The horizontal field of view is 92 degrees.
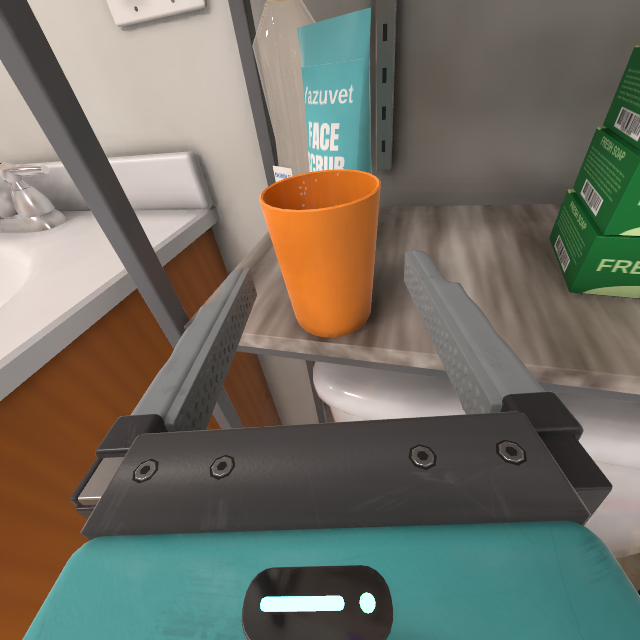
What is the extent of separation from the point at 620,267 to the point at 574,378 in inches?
3.36

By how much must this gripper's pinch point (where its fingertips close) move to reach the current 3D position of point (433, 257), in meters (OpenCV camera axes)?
(0.096, -0.031, 0.107)

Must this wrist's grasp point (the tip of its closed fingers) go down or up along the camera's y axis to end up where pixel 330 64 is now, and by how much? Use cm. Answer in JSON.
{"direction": "up", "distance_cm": 15.6}

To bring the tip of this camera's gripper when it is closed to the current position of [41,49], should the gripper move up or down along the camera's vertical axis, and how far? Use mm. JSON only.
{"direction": "up", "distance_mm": 96}

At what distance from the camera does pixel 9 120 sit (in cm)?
47.3

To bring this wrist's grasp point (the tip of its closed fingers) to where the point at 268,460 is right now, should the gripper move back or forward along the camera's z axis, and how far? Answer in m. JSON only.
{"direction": "back", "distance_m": 0.108}

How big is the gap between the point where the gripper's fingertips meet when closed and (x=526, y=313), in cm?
14.1

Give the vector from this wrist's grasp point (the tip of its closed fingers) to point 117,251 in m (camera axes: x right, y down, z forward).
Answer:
(-0.132, -0.019, 0.028)

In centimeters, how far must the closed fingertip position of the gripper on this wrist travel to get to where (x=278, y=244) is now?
3.3

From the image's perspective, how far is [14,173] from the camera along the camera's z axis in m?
0.435

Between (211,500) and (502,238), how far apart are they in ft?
1.036

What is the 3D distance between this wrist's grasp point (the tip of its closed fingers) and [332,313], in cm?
3.4

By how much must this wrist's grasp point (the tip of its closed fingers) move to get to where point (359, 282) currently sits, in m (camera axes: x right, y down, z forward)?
(0.019, 0.002, 0.017)

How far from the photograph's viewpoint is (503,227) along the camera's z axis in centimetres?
30.0

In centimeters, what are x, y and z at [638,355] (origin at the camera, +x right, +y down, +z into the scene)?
(17.6, 2.0, 17.0)

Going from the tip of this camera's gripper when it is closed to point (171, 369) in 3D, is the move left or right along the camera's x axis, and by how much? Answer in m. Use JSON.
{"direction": "left", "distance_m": 0.052}

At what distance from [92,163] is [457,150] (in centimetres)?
34.7

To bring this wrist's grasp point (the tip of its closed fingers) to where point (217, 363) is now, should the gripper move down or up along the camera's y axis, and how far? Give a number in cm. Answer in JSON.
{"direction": "down", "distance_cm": 4.1}

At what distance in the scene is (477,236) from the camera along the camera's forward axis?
0.960 feet

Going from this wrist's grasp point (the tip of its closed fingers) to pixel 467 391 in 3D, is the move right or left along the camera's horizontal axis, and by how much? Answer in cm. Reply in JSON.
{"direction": "right", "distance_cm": 3.9}
